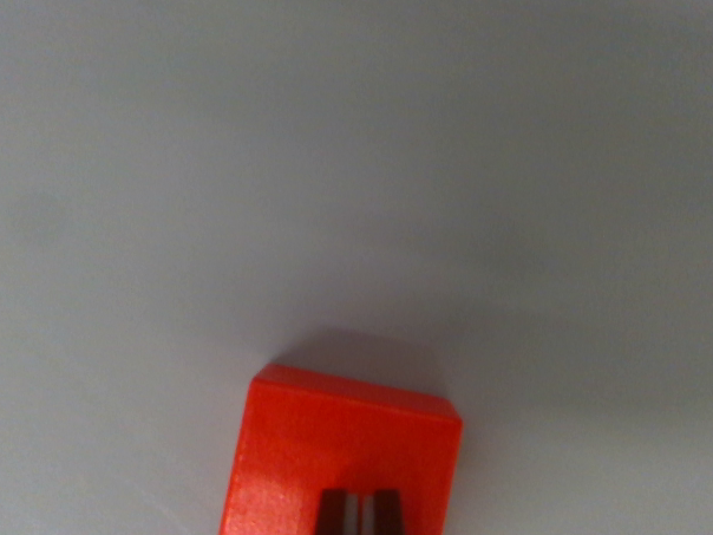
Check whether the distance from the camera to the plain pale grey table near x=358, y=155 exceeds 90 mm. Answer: Yes
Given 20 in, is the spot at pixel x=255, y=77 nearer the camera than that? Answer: Yes
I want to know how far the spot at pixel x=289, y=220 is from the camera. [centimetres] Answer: Around 16.3 cm.
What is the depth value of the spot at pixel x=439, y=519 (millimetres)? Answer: It's about 144 mm away.
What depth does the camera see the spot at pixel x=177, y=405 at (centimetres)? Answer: I'd say 16.5 cm.
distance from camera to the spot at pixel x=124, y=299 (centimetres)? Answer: Roughly 16.4 cm.
